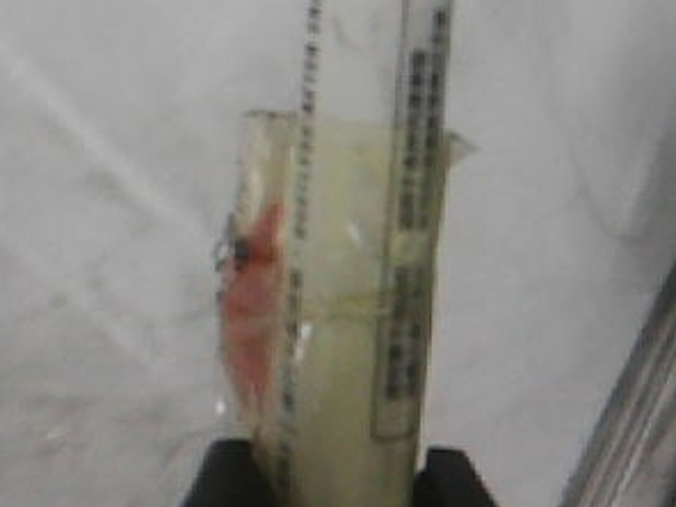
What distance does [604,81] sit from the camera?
26.5 centimetres

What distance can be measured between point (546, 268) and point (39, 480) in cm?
11.4

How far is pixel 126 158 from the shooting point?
0.187 metres

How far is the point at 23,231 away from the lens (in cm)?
17.2

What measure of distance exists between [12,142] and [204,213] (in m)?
0.034

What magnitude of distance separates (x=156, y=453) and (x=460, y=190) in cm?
8.7

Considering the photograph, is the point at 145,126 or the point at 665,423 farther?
the point at 665,423

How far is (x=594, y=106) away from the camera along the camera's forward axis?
0.259m

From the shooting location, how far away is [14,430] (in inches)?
6.32

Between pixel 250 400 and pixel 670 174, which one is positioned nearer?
pixel 250 400

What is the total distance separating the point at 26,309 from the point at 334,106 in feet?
0.273

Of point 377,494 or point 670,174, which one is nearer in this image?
point 377,494

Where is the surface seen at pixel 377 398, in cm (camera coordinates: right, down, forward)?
(0.4, 1.4, 10.7)

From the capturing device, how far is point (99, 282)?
176mm

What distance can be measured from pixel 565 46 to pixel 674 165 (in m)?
0.039

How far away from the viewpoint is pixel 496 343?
216mm

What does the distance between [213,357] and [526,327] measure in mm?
69

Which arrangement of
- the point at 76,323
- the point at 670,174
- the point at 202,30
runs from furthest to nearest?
the point at 670,174 → the point at 202,30 → the point at 76,323

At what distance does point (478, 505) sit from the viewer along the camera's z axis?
10.0 cm

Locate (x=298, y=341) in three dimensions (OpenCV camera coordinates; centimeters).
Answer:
(-0.4, 0.8, 10.7)

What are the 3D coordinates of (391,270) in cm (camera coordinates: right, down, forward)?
(0.5, 0.2, 10.5)

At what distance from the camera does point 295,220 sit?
0.105 m

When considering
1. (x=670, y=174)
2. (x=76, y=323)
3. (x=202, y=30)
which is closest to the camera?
(x=76, y=323)
